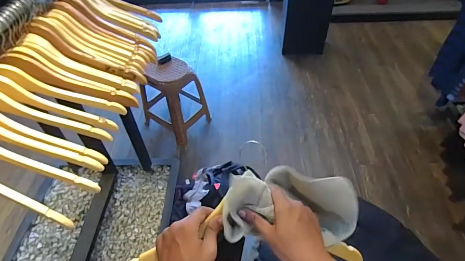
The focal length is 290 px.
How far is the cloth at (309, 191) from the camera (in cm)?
49.5
